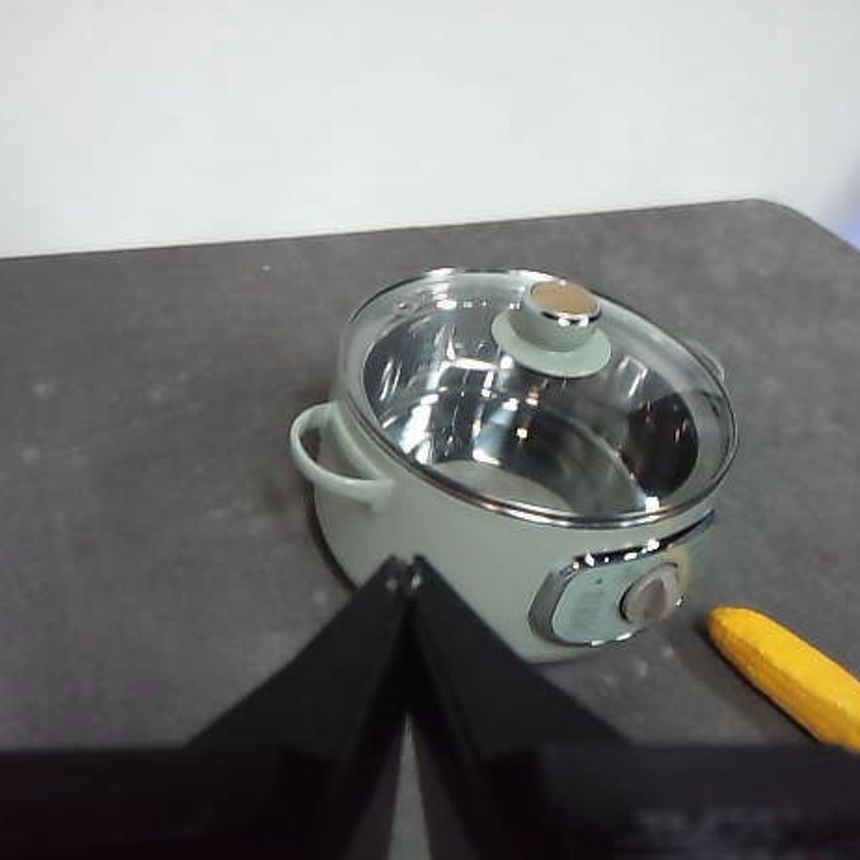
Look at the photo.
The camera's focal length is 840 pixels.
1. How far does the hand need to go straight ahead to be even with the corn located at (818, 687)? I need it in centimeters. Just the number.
28.6
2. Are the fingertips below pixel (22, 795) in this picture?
no
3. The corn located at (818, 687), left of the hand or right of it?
right
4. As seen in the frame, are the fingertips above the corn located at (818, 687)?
yes
